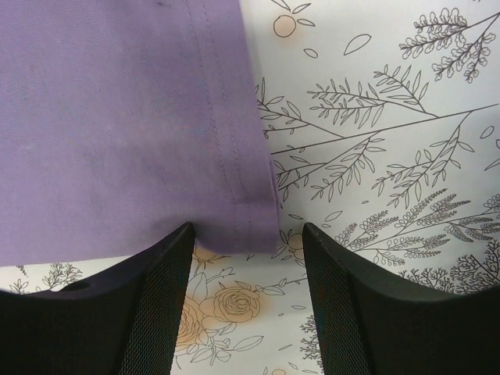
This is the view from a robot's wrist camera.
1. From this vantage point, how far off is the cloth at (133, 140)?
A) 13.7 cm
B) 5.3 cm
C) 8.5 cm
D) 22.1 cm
A)
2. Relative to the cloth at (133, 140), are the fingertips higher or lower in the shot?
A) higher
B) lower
B)
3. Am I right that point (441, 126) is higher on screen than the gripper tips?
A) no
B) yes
B)
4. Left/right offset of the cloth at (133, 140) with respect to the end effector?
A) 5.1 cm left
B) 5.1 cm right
A)
